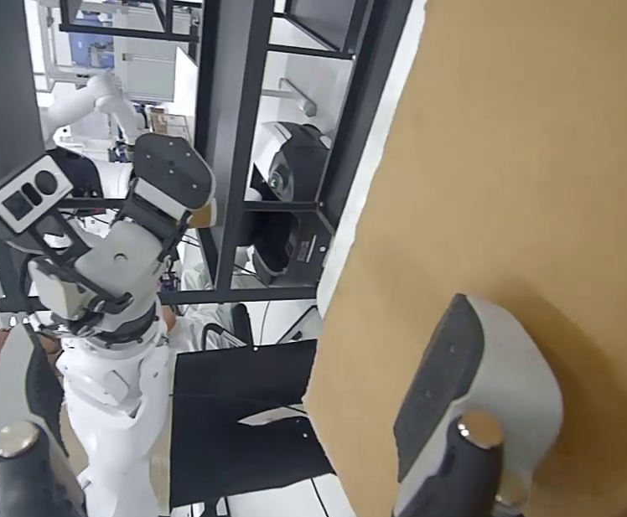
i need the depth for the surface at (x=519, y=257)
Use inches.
I'd estimate 4.3 in.
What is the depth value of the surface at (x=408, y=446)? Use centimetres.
Maybe 8.5 cm.
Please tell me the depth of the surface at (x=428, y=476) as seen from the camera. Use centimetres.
Roughly 7.0 cm from the viewpoint.
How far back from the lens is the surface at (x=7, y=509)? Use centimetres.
Its depth is about 5.7 cm.
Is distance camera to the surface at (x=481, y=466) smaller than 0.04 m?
No.
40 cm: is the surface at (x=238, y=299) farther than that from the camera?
Yes.
